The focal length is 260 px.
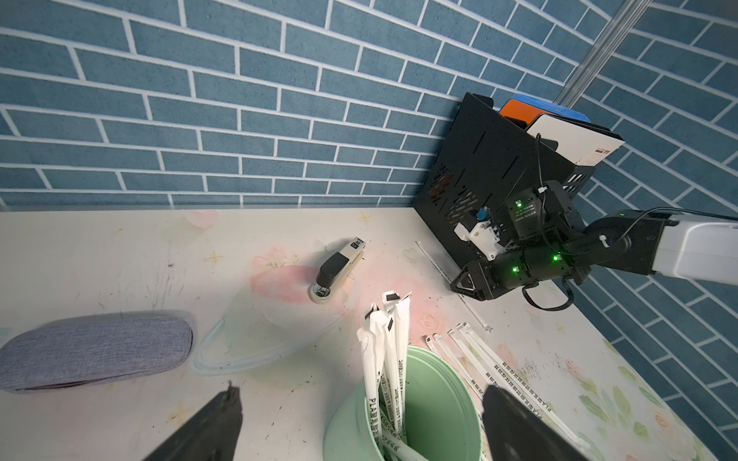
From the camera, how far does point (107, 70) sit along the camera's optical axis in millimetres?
336

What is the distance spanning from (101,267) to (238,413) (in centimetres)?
42.0

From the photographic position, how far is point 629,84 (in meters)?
0.579

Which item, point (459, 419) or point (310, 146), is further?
point (310, 146)

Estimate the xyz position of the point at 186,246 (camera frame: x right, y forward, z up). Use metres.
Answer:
(-0.282, 0.420, 0.000)

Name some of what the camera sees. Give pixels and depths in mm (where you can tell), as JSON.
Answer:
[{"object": "storage container", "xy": [343, 427]}, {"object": "bare table", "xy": [120, 260], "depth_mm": 375}, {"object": "stapler", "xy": [339, 266], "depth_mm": 418}, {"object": "black file holder", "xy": [479, 171], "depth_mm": 528}, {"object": "grey pouch", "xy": [91, 350], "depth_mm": 270}]

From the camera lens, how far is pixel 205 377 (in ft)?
1.023

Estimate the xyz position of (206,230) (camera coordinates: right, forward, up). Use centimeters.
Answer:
(-26.9, 45.0, 2.7)

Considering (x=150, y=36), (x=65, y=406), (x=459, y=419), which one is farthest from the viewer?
(x=150, y=36)

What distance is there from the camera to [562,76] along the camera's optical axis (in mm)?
640

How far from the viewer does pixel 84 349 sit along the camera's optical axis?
0.882ft

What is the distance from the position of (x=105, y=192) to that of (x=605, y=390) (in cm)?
96.4

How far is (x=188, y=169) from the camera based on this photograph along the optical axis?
1.495 ft

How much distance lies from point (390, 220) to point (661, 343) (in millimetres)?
641

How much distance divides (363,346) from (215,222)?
406 mm

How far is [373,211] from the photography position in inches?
25.00

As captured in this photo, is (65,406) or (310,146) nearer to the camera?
(65,406)

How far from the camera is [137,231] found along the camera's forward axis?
41.2 centimetres
